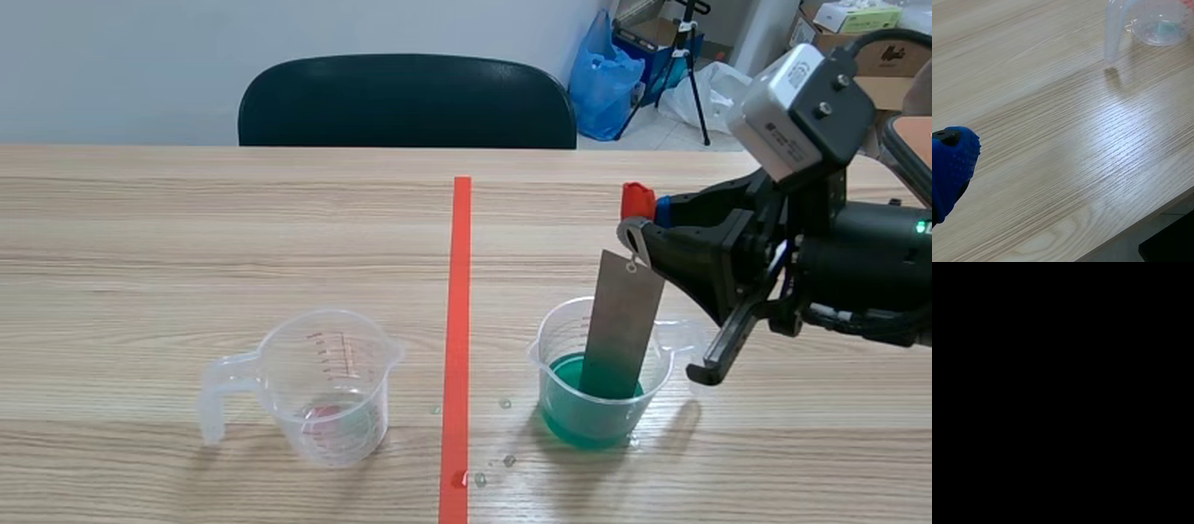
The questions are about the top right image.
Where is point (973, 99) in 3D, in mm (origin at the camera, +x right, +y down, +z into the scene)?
(-111, -40, 388)

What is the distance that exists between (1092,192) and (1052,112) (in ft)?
0.369

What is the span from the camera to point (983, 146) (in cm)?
33.8

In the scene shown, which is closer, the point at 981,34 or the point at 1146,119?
the point at 1146,119

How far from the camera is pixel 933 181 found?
0.088 m

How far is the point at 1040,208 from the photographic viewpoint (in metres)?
0.283

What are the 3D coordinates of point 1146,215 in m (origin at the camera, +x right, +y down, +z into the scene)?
(0.072, 0.073, 0.263)

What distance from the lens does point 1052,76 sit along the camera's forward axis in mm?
393

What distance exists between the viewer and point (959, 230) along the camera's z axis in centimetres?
28.2

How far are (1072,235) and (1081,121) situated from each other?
0.418 ft

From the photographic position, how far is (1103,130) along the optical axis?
327 millimetres

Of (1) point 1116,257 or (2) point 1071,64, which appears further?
(1) point 1116,257

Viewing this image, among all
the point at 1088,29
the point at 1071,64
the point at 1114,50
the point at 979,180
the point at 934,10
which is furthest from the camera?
the point at 934,10

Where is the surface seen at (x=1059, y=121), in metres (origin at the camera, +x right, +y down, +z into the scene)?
(-0.004, -0.010, 0.344)

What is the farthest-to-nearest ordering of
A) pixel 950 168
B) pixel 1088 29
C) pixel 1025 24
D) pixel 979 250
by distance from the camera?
1. pixel 1025 24
2. pixel 1088 29
3. pixel 979 250
4. pixel 950 168

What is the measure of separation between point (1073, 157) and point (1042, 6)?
0.305 meters

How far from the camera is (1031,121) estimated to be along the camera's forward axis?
350mm

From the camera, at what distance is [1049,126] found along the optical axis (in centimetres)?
34.2

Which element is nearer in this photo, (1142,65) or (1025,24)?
(1142,65)

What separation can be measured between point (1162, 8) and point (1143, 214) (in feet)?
0.773

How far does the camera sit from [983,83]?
0.405 m

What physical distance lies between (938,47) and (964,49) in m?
0.047

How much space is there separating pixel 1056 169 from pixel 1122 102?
0.111 m
